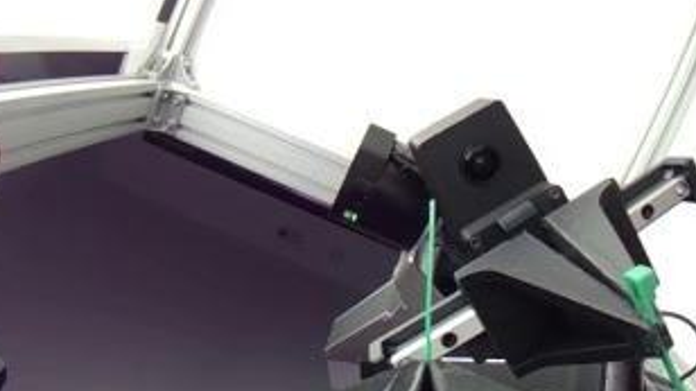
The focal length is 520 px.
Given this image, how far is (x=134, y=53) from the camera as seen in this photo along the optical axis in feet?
2.248

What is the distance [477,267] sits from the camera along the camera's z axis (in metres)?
0.176

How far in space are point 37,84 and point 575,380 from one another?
640mm

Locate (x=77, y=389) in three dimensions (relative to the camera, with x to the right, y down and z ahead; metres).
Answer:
(-0.880, 0.581, 1.385)

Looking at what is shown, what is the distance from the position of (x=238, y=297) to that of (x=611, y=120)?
6.396 feet

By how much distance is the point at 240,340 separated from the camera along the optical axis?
2.044 metres

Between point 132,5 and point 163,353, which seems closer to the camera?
point 132,5

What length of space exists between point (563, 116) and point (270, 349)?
5.464ft

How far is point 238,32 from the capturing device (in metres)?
0.762

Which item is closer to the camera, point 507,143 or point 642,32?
point 507,143

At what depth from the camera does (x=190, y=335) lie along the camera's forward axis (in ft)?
6.312

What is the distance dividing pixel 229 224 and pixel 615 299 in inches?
116.33

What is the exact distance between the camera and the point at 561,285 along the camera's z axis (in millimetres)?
142

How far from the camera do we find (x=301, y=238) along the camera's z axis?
115.71 inches

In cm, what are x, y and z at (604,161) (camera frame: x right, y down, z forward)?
(40.6, -6.0, 74.9)

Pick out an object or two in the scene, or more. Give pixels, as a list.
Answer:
- thin green strip [428,283]

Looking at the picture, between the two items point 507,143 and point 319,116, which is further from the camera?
point 319,116

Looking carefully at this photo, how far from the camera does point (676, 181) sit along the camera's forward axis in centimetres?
18.6
